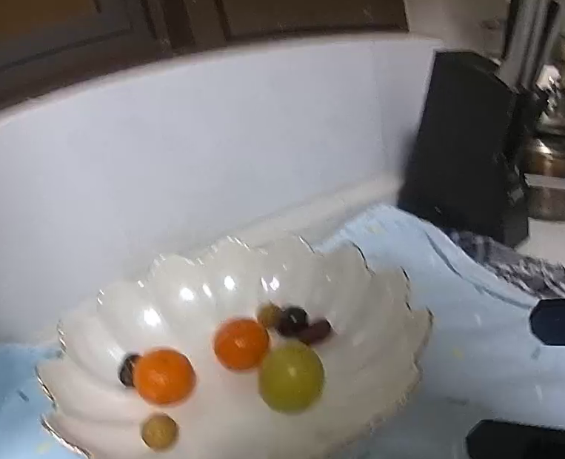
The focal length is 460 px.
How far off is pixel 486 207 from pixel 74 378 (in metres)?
0.472

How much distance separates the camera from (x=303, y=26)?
0.579 meters

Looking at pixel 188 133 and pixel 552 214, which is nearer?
pixel 188 133

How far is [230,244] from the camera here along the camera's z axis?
44.8 centimetres

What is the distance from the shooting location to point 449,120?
0.504 m

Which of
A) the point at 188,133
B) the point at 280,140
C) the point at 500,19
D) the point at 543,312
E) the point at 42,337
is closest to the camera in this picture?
the point at 543,312

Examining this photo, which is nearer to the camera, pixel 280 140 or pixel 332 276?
pixel 332 276

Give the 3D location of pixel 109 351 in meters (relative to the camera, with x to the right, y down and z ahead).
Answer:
(-0.149, 0.103, 0.361)

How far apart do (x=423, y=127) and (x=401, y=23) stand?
27.9 centimetres

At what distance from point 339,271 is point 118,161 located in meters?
0.221

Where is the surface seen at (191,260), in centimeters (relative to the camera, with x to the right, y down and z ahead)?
(-8.9, 3.0, 44.0)

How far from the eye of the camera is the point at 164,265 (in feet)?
1.411

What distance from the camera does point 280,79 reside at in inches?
19.34

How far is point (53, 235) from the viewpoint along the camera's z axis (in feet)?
1.217

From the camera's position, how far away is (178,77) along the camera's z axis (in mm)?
416

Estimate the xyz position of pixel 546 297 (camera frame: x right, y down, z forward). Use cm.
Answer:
(28.9, 5.1, 43.3)

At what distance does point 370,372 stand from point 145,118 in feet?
0.964

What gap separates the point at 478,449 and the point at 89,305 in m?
0.378

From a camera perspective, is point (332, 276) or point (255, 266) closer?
point (332, 276)

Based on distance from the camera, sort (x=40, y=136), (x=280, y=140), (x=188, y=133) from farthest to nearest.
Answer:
(x=280, y=140), (x=188, y=133), (x=40, y=136)

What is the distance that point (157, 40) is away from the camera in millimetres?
529

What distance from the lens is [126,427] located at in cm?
29.8

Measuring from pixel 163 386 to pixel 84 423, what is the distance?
67 mm
